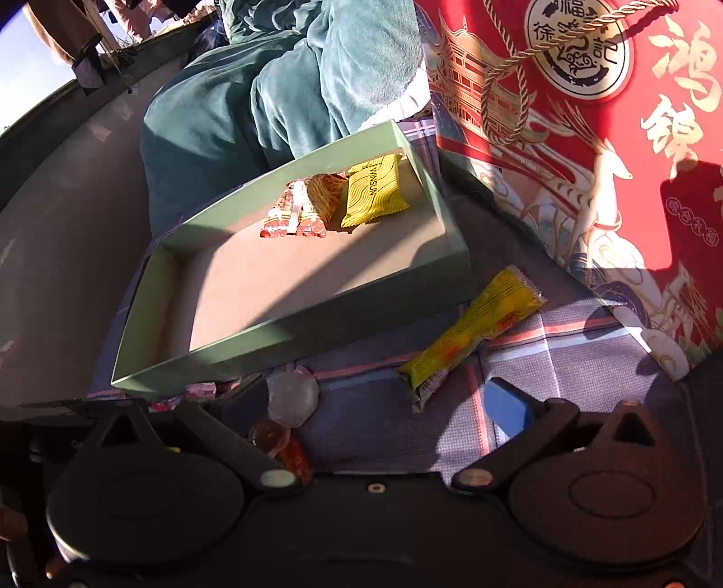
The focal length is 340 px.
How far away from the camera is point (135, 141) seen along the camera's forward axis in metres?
1.082

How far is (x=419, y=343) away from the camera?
24.7cm

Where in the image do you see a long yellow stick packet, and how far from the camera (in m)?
[475,330], 0.208 m

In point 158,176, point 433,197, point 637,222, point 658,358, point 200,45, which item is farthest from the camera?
point 200,45

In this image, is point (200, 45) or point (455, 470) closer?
point (455, 470)

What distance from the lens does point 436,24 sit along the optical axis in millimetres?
199

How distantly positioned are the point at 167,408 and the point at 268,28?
1222 mm

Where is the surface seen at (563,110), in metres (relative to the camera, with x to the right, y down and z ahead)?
(0.115, -0.116, 0.158)

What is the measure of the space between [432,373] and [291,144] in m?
0.558

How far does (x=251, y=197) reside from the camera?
402mm

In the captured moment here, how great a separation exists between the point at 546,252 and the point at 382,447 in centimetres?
20.6

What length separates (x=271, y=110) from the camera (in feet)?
1.787

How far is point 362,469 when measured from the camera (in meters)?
0.208

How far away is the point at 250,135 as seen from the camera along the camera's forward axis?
0.597m

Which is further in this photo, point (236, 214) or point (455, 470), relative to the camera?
point (236, 214)

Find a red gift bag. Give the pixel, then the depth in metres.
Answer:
[588, 136], 0.153 metres

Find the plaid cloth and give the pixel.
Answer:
[565, 362]

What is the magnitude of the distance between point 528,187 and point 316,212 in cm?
20.3

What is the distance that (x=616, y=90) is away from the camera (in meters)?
0.115

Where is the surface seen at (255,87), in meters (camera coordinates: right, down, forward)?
(-0.251, -0.443, 0.568)
